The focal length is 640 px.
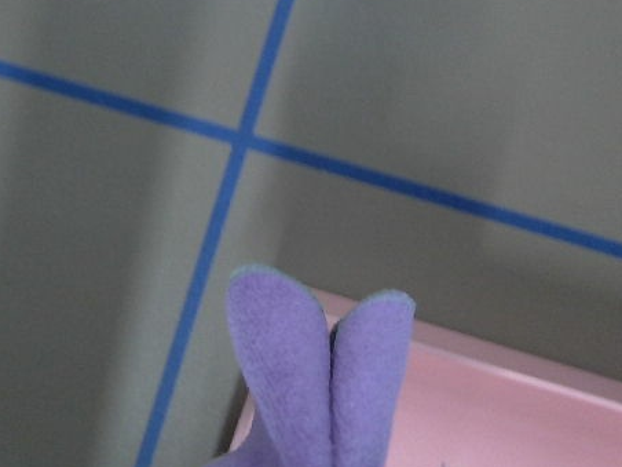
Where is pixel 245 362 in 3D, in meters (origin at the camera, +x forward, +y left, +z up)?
(0.153, 0.016, -0.031)

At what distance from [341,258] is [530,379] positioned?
0.438 feet

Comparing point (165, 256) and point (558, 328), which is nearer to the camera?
point (165, 256)

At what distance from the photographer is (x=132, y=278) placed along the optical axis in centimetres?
40.3

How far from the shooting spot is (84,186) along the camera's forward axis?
1.287 ft

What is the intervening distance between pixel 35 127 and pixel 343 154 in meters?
0.194

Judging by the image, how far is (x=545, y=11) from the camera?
40.3cm

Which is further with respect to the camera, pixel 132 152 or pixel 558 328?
pixel 558 328

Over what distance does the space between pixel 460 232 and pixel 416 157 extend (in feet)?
0.185

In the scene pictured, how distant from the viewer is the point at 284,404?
14.7cm

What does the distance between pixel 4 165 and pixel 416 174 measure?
0.851 feet

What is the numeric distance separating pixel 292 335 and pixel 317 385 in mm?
13

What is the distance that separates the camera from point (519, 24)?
403mm

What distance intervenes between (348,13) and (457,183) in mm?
128

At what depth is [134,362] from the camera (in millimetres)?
411

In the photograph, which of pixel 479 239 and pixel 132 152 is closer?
pixel 132 152

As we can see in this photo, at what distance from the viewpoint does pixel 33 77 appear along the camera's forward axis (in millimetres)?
380

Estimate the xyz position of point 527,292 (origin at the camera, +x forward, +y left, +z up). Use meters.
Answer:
(0.427, -0.141, -0.038)

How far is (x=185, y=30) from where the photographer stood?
384mm

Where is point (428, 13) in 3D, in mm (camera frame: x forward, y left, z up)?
(396, -74, 138)

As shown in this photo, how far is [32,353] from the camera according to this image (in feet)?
1.325
